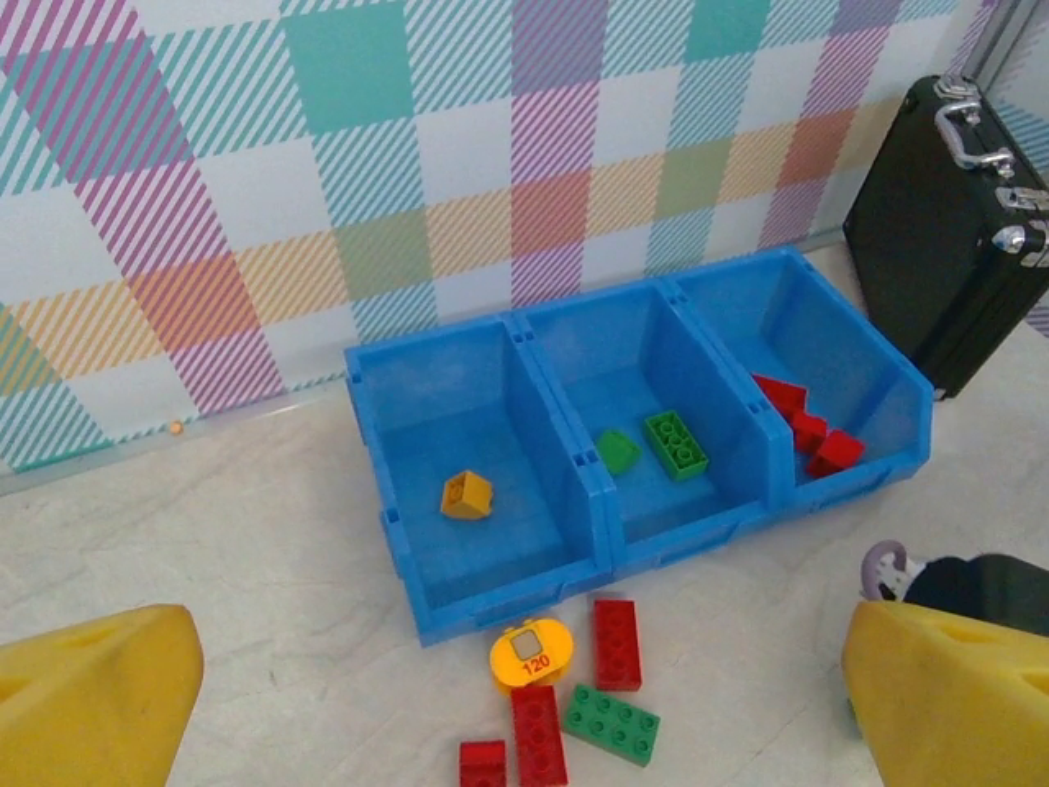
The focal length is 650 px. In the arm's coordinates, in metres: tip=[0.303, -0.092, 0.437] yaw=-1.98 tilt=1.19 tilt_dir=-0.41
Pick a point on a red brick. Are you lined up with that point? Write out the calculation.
Red brick: at (617, 643)
Spot straight below the gripper: below the image
Error right in the image ≈ 0.082 m
Error up in the image ≈ 0.153 m
Image right, in the arm's axes = (cos(yaw), sin(yaw)) = (cos(-1.98), sin(-1.98)) = (-0.398, -0.917)
Image up, in the arm's axes = (-sin(yaw), cos(yaw)) = (0.917, -0.398)
Move = error right × image right + error up × image up = 0.082 × (-0.398, -0.917) + 0.153 × (0.917, -0.398) = (0.108, -0.136) m
New position = tip + move = (0.303, -0.092) + (0.108, -0.136) = (0.411, -0.228) m
Distance to move = √(0.108² + (-0.136)²) = 0.174 m
Lined up (within 0.02 m)? 0.174 ≥ 0.02, so no
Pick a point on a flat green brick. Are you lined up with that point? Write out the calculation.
Flat green brick: at (612, 725)
Spot straight below the gripper: below the image
Error right in the image ≈ 0.073 m
Error up in the image ≈ 0.096 m
Image right, in the arm's axes = (cos(yaw), sin(yaw)) = (cos(-1.98), sin(-1.98)) = (-0.398, -0.917)
Image up, in the arm's axes = (-sin(yaw), cos(yaw)) = (0.917, -0.398)
Move = error right × image right + error up × image up = 0.073 × (-0.398, -0.917) + 0.096 × (0.917, -0.398) = (0.059, -0.105) m
New position = tip + move = (0.303, -0.092) + (0.059, -0.105) = (0.362, -0.197) m
Distance to move = √(0.059² + (-0.105)²) = 0.120 m
Lined up (within 0.02 m)? 0.120 ≥ 0.02, so no
